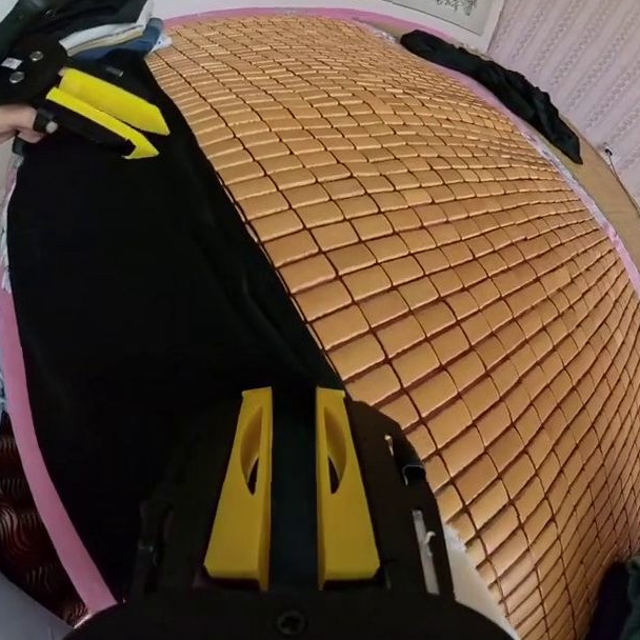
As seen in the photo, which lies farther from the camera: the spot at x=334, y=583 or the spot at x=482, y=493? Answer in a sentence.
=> Seen from the camera, of the spot at x=334, y=583 and the spot at x=482, y=493 the further one is the spot at x=482, y=493.
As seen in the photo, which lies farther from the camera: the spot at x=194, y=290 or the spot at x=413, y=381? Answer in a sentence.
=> Seen from the camera, of the spot at x=194, y=290 and the spot at x=413, y=381 the further one is the spot at x=413, y=381.
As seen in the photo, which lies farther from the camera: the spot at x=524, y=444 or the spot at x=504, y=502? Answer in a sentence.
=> Seen from the camera, of the spot at x=524, y=444 and the spot at x=504, y=502 the further one is the spot at x=524, y=444.
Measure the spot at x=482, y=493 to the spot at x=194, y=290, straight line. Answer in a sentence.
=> The real-world distance between the spot at x=482, y=493 and the spot at x=194, y=290 is approximately 25.2 cm.
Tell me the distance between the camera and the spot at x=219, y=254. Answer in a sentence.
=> Measured from the camera, the spot at x=219, y=254 is 19.6 cm away.
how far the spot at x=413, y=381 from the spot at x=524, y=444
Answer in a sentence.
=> The distance from the spot at x=413, y=381 to the spot at x=524, y=444 is 12.4 cm.
